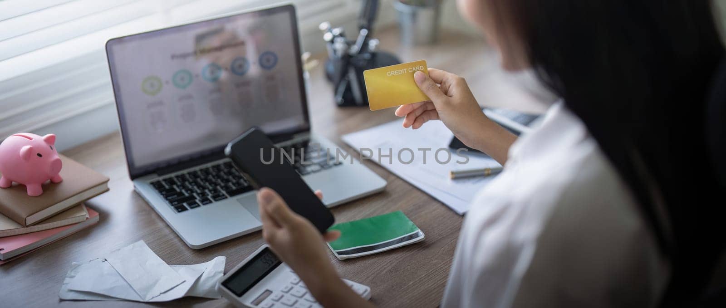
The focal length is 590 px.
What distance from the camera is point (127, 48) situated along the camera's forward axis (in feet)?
3.28

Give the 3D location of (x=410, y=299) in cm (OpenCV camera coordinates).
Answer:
(6, 20, 80)

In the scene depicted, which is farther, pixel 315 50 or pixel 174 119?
pixel 315 50

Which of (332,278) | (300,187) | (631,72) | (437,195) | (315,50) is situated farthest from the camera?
(315,50)

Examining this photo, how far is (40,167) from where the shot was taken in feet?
3.09

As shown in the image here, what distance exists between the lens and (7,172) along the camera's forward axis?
94 cm

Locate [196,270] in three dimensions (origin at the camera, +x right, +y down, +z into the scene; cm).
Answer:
(-24, 17, 84)

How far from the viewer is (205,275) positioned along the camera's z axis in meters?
0.83

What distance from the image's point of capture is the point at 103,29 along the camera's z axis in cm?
125

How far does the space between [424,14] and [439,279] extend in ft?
3.23

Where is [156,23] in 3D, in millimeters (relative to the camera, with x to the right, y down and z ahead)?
(-470, -297, 1338)

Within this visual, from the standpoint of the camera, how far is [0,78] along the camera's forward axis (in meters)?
1.12

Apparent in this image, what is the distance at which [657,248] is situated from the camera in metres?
0.61

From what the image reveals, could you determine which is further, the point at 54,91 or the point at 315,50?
the point at 315,50

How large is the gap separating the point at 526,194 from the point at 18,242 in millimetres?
756

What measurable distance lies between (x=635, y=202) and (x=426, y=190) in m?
0.48

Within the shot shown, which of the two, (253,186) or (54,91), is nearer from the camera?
(253,186)

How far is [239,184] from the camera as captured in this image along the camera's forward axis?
3.40 feet

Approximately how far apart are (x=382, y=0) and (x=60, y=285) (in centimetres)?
128

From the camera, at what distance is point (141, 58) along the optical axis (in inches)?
40.0

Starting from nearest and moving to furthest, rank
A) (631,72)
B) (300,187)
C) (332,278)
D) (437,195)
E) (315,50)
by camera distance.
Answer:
1. (631,72)
2. (332,278)
3. (300,187)
4. (437,195)
5. (315,50)

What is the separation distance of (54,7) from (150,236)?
555 millimetres

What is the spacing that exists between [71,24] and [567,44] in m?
1.02
